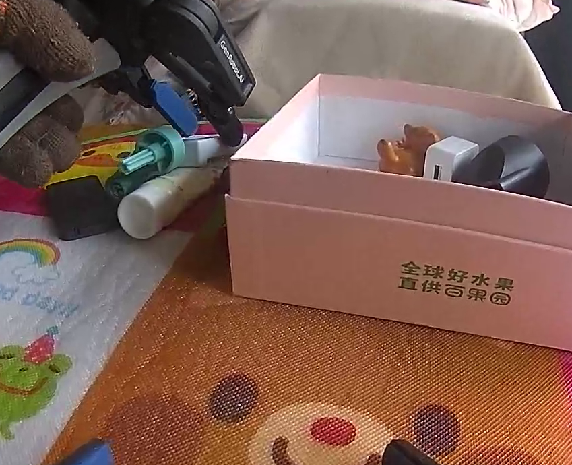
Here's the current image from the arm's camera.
Query: Need the closer of the surface at 112,183 and the pink box located at 447,257 to the camera.
Result: The pink box located at 447,257
Query: The bright cartoon play mat located at 238,385 is it farther from camera than the spot located at 80,207? Reply YES or NO.
Result: NO
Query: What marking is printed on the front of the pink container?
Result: Green Chinese characters
Query: How far is the surface at 211,170 from where the picture was taken (meters)?
Result: ~0.328 meters
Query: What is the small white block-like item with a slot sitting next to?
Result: A shiny brown figurine and a black object
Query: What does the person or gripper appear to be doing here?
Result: Someone in a brown glove seems to be using a gripper to sort small items from a pile, perhaps into a container.
